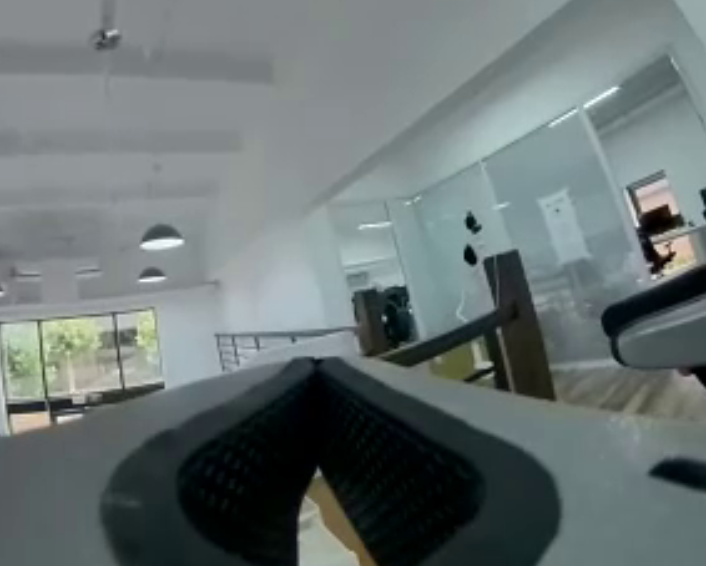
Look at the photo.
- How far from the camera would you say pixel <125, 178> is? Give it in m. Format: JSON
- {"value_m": 5.11}
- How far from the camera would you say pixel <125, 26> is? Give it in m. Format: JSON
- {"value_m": 2.41}
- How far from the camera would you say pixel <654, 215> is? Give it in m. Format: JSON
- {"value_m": 6.11}
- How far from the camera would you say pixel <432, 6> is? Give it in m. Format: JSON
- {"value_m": 1.84}
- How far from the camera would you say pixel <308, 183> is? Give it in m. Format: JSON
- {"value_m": 3.50}
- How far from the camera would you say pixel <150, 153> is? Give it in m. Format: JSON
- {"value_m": 4.45}
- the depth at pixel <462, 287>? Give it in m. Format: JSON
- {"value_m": 4.97}
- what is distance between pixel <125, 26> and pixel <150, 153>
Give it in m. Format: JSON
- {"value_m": 2.23}
